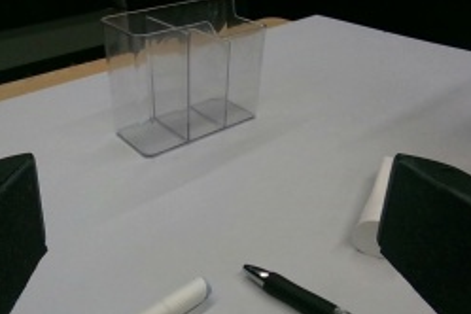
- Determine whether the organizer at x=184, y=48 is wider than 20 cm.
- no
